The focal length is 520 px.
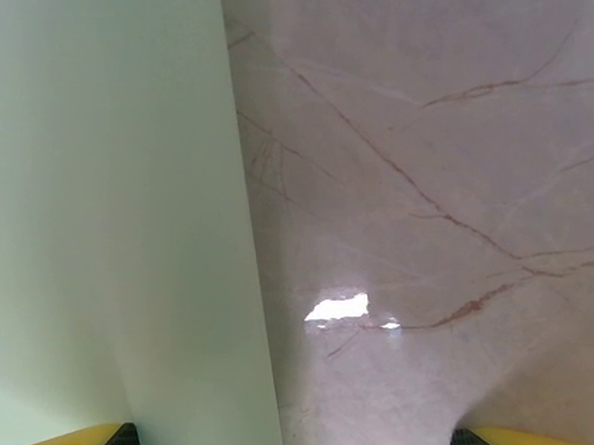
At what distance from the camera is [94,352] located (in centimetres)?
9.8

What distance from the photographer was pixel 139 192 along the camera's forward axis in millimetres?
81

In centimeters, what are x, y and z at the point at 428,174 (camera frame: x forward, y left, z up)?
(7.0, -1.8, 0.6)

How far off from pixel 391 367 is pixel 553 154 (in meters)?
0.041

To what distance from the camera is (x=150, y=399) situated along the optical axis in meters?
0.099

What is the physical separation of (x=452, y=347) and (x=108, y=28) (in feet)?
0.225

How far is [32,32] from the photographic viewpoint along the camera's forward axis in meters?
0.075

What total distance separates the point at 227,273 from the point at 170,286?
11mm

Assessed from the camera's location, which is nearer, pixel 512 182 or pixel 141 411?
pixel 512 182

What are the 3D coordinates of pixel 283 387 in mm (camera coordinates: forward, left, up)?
(92, 2, -30)

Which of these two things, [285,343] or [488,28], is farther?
[285,343]

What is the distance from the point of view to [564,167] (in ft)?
0.216

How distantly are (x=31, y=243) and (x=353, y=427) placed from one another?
6.6 centimetres

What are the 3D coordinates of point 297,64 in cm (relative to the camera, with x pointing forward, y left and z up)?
(6.9, 0.0, 2.0)

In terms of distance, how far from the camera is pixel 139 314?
9.1cm

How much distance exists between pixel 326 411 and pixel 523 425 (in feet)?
0.108

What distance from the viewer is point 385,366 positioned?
8.5 cm

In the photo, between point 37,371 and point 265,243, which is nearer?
point 265,243

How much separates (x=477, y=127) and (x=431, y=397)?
0.045 meters

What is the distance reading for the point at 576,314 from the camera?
0.241 feet

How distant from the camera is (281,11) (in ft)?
0.217
